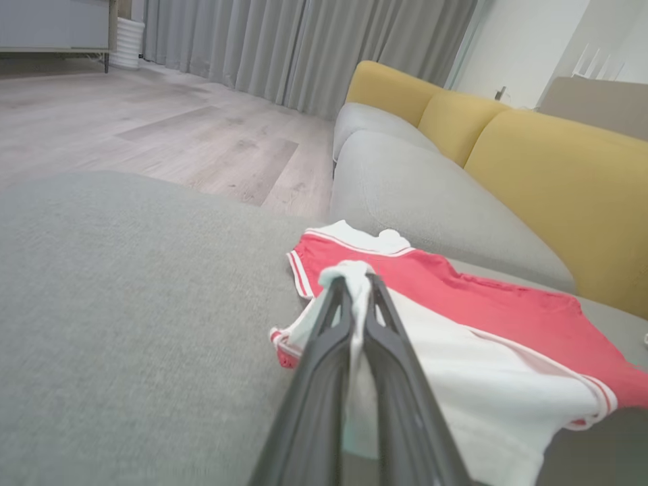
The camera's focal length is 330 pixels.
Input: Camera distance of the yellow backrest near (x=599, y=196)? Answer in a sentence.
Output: The yellow backrest near (x=599, y=196) sits 76.2 centimeters from the camera.
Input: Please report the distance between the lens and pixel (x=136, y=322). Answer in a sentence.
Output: The z-distance from the camera to pixel (x=136, y=322) is 24.4 centimeters.
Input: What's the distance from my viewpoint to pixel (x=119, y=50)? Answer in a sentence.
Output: From where the picture was taken, pixel (x=119, y=50) is about 272.8 centimeters away.
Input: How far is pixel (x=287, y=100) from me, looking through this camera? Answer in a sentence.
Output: Pixel (x=287, y=100) lies at roughly 356.1 centimeters from the camera.
